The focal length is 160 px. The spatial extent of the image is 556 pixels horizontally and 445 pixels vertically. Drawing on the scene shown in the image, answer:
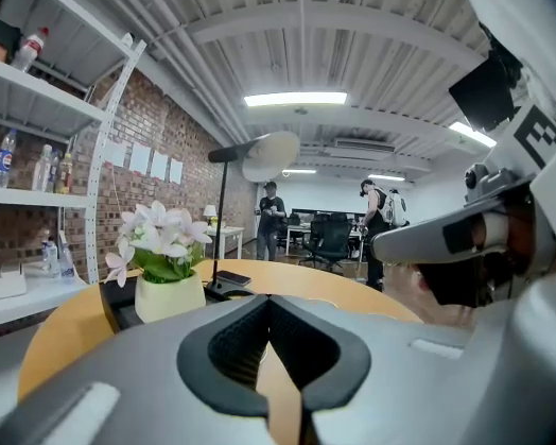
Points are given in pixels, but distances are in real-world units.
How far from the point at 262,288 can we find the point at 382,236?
1.622 ft

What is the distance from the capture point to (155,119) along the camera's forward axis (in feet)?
3.985

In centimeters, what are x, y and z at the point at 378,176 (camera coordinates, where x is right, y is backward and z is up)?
(300.9, -428.8, 133.0)

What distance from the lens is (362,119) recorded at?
7.333 feet

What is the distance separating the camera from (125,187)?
104.8 centimetres

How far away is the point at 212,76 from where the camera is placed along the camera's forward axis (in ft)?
4.351

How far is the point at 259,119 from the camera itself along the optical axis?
2.480 metres

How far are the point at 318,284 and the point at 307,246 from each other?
2.448 metres

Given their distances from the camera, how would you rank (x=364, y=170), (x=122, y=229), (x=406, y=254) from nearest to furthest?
1. (x=406, y=254)
2. (x=122, y=229)
3. (x=364, y=170)

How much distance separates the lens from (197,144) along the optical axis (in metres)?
2.043

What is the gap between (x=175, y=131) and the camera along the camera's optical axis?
155.0 cm

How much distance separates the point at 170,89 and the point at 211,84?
0.505 meters

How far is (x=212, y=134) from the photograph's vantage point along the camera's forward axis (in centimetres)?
238.3

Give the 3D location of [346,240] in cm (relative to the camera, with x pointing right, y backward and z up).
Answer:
(116.6, -262.9, -31.1)

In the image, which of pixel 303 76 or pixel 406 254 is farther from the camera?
pixel 303 76

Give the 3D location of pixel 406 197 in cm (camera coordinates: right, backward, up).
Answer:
(420.1, -444.3, 78.3)

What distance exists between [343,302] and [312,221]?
2564mm

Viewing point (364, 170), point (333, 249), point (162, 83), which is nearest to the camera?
point (162, 83)

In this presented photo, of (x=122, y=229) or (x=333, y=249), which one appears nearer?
(x=122, y=229)

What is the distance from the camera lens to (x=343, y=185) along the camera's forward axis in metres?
4.834

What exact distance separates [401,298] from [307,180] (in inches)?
159.93

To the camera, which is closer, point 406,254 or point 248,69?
point 406,254

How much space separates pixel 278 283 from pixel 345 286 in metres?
0.269
